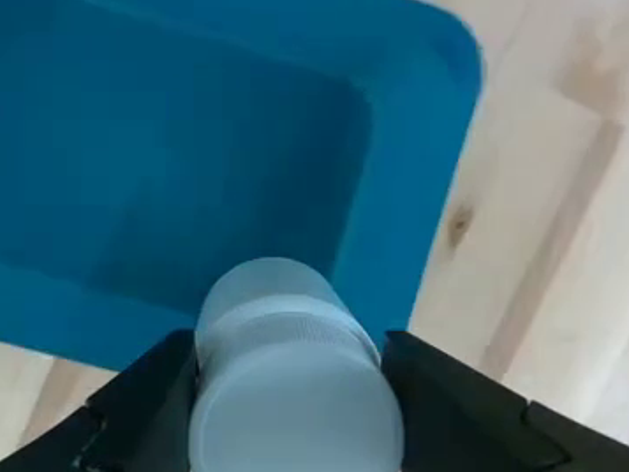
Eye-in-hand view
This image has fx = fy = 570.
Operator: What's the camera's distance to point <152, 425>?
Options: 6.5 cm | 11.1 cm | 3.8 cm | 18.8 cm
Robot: 6.5 cm
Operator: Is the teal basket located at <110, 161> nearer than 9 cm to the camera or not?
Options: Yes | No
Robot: No
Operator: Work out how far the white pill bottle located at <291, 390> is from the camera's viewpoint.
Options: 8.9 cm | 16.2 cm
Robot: 8.9 cm
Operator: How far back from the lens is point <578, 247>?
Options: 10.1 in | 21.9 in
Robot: 10.1 in
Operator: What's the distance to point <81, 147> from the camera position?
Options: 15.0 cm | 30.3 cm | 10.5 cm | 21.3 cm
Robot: 21.3 cm
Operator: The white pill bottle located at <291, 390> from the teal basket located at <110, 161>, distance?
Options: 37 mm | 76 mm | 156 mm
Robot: 156 mm
